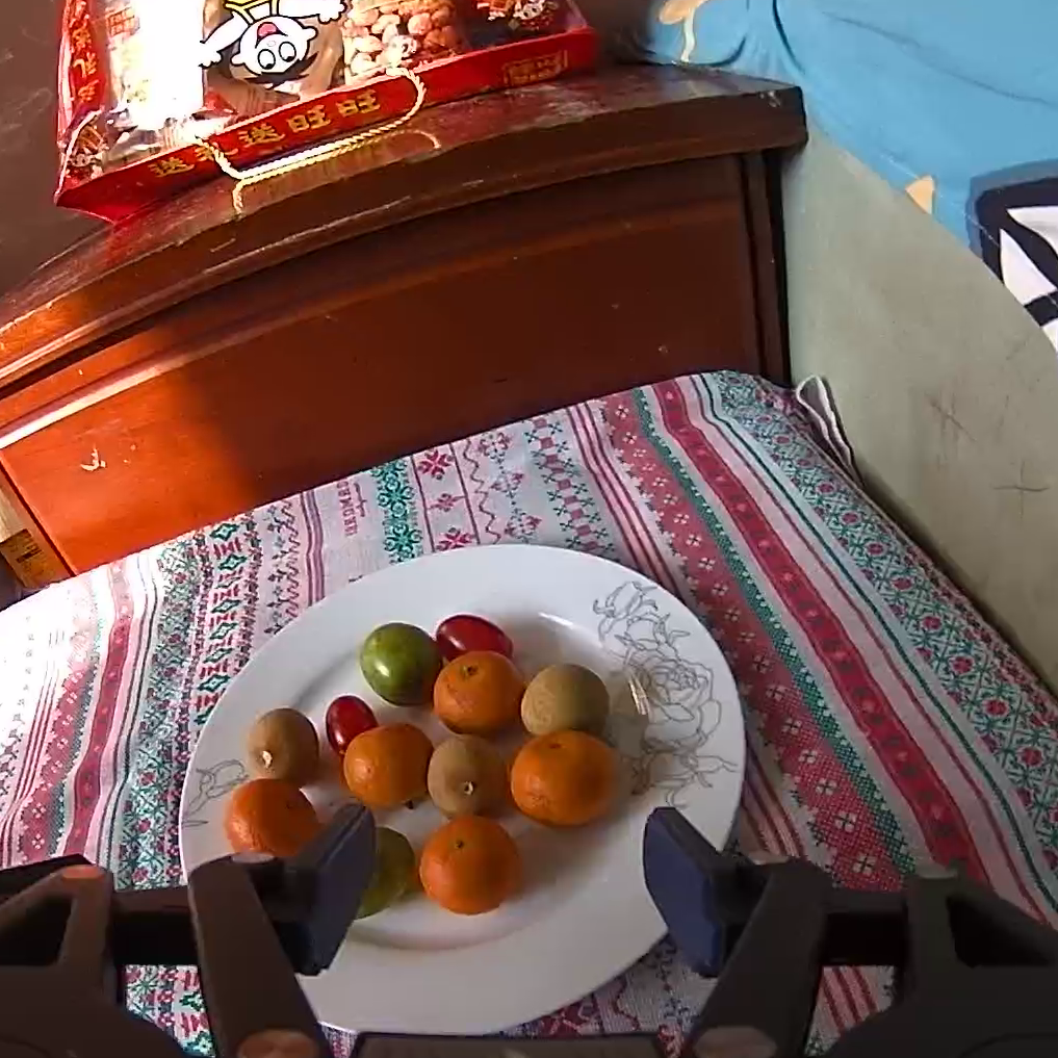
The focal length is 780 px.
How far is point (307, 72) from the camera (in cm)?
40.3
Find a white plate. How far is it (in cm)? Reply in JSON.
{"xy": [420, 971], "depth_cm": 21.6}
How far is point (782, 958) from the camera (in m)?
0.07
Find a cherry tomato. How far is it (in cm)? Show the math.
Position in the image: (466, 633)
Endpoints: (435, 638), (505, 635)
Size in the image = √((505 - 435)² + (638 - 635)²) = 70 px
True size ≈ 2.7 cm
Distance from the camera = focal length × true size / size in the image = 780 × 2.7 / 70 = 30.1 cm
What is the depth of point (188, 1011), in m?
0.23
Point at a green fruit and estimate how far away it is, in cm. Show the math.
Position in the image: (397, 656)
Endpoints: (399, 623), (399, 704)
Size in the image = 704 - 623 = 81 px
True size ≈ 3.0 cm
Distance from the camera = focal length × true size / size in the image = 780 × 3.0 / 81 = 28.9 cm
